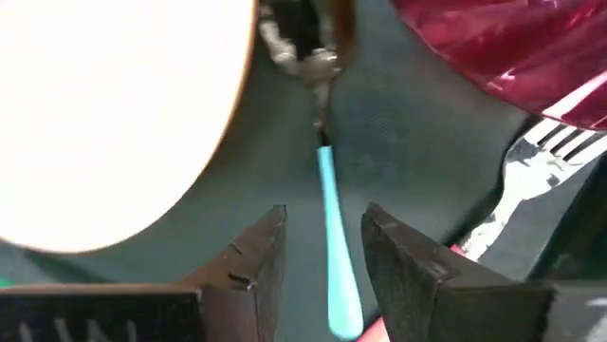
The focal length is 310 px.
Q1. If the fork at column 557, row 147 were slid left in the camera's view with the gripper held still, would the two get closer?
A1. yes

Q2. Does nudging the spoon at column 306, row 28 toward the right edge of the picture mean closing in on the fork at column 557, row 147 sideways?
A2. yes

